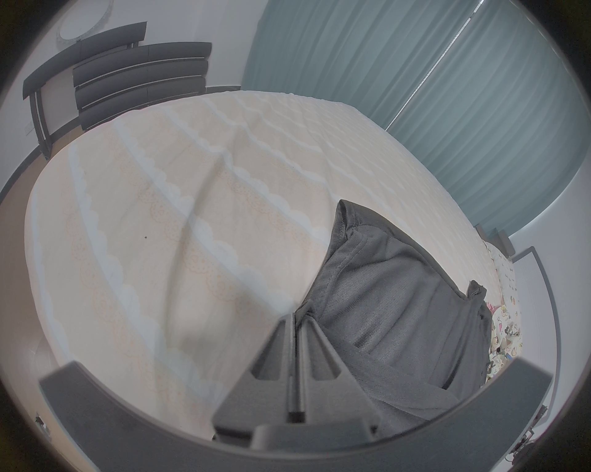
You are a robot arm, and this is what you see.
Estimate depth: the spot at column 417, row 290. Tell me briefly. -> 0.167 m.
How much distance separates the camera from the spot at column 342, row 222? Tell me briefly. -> Maybe 0.178 m.
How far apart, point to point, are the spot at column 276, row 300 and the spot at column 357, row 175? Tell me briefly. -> 0.257 m or so.
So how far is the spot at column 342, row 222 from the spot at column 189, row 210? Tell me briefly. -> roughly 0.155 m
